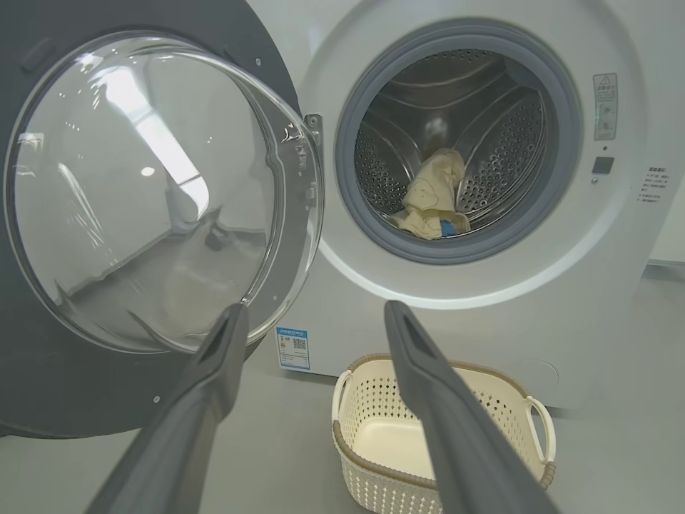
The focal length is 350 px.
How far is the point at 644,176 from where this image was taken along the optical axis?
44.7 centimetres

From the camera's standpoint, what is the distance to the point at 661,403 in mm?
779

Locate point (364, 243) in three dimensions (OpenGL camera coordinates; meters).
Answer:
(0.035, 0.022, -0.568)

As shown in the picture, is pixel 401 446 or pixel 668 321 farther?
pixel 668 321

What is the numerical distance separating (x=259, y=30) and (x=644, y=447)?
3.090 feet

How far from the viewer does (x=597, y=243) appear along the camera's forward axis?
1.606 ft

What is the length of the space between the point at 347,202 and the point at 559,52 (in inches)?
12.29

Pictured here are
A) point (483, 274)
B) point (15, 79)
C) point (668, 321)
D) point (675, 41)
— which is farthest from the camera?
point (668, 321)

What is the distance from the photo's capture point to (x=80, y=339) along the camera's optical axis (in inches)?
9.47

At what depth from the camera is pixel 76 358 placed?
240 millimetres

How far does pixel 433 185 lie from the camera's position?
607mm

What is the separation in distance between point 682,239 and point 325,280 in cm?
105.9

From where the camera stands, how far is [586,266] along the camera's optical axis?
502 millimetres

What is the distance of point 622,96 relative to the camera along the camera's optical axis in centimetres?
42.4

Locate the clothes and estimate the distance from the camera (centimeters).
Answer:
(431,203), 60.1 centimeters

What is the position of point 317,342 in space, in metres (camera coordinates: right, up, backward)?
(-0.047, -0.161, -0.648)

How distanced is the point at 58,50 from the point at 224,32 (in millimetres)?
162
